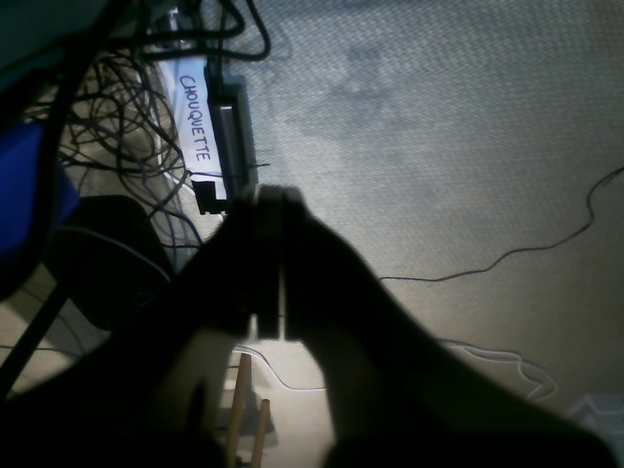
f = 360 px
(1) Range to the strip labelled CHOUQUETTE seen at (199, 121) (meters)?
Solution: The camera sees the strip labelled CHOUQUETTE seen at (199, 121) at a depth of 0.534 m.
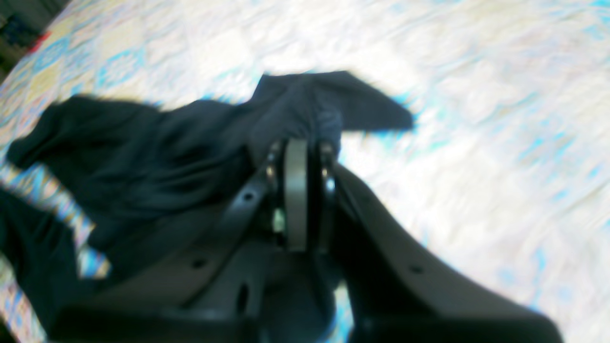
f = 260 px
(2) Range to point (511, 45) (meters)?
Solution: The camera sees point (511, 45) at a depth of 0.298 m.
